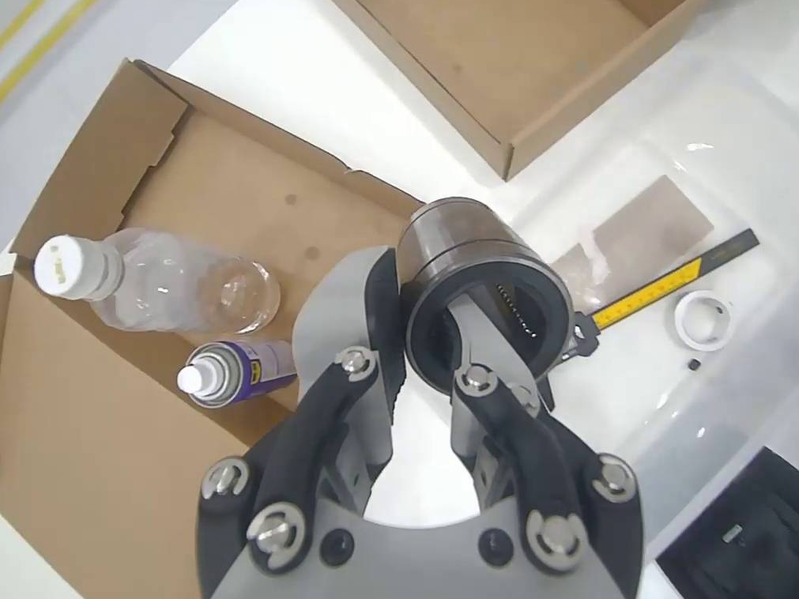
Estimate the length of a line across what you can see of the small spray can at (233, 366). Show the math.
Real size ≈ 4.1 cm
Opposite edges: (226, 342), (244, 400)
Size in pixels = √((244 - 226)² + (400 - 342)²) = 61 px
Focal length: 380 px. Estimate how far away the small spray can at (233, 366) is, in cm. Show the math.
Distance = focal length × real size / size in pixels = 380 × 4.1 / 61 = 25.5 cm
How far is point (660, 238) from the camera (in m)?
0.32
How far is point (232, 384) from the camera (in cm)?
23.4
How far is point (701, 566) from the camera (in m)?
0.67
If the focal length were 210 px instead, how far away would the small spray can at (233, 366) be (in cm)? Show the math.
Distance = focal length × real size / size in pixels = 210 × 4.1 / 61 = 14.1 cm
